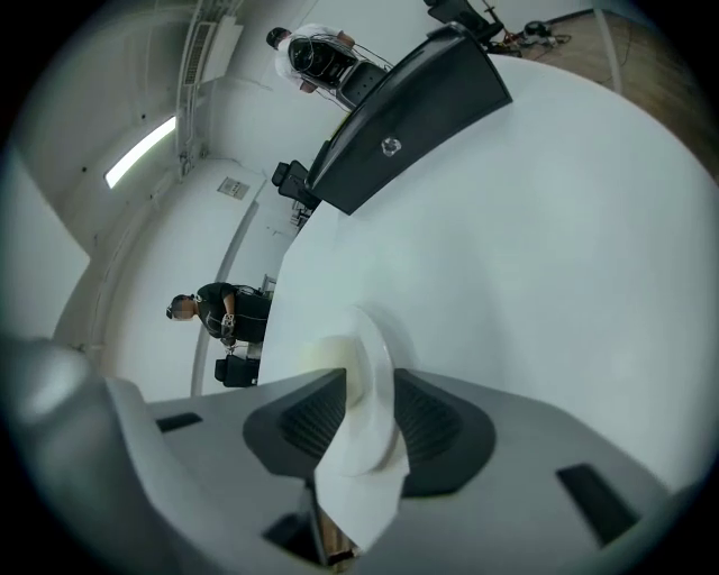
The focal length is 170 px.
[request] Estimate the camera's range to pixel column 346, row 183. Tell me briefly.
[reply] Pixel column 346, row 183 sits 173 mm from the camera.
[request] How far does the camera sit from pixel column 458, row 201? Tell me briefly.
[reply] Pixel column 458, row 201 lies at roughly 97 mm from the camera.
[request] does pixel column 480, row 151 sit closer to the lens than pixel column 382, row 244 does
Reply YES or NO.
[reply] YES
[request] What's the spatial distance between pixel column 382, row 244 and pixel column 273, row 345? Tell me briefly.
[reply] Pixel column 382, row 244 and pixel column 273, row 345 sit about 418 mm from each other.
